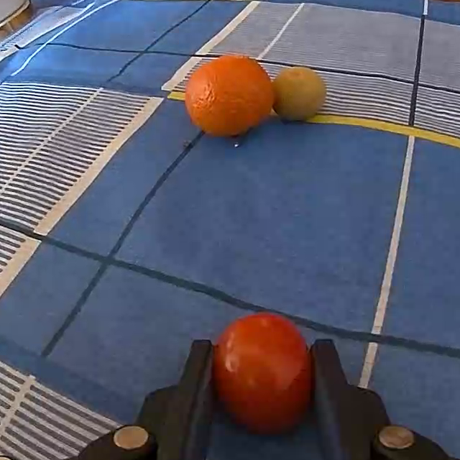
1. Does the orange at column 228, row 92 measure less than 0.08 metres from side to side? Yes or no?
Yes
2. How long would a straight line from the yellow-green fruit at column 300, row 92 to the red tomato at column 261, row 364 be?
Approximately 13.5 centimetres
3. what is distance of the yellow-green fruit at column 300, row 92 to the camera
Approximately 19.6 centimetres
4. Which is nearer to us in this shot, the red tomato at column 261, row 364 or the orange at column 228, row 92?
The red tomato
